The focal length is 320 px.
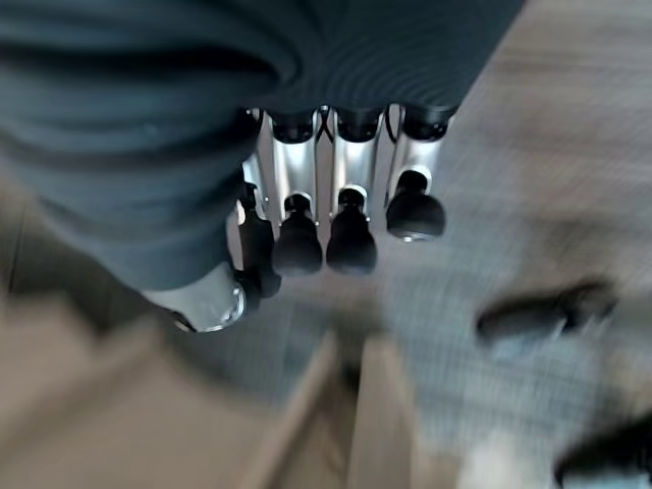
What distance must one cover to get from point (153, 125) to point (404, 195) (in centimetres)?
9.6

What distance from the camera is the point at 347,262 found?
14.8 cm

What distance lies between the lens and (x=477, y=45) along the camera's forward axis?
0.248 ft

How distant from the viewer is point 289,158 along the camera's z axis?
132mm

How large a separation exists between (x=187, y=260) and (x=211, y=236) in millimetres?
11

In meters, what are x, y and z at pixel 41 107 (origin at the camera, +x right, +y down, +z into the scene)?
(-0.043, -0.025, 0.052)

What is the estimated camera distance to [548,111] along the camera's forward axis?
426mm

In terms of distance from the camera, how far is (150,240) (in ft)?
0.28

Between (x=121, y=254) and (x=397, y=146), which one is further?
(x=397, y=146)

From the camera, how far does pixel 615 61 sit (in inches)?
15.81

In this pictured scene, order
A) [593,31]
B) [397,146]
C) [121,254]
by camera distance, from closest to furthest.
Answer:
1. [121,254]
2. [397,146]
3. [593,31]

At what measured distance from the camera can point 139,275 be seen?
0.10m

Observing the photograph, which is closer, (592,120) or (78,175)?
(78,175)

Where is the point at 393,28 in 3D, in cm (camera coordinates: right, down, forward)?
(1.7, -4.9, 6.8)

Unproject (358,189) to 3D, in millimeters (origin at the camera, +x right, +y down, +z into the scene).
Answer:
(21, -31, 142)

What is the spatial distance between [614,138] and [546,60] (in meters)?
0.13

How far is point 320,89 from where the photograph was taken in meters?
0.08

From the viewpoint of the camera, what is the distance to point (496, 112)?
0.44 meters

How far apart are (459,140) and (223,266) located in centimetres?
45.2

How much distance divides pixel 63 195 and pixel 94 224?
0.01m

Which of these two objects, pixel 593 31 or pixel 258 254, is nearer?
pixel 258 254

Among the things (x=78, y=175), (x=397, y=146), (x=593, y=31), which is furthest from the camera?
(x=593, y=31)

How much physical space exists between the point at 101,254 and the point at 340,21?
7.9 cm
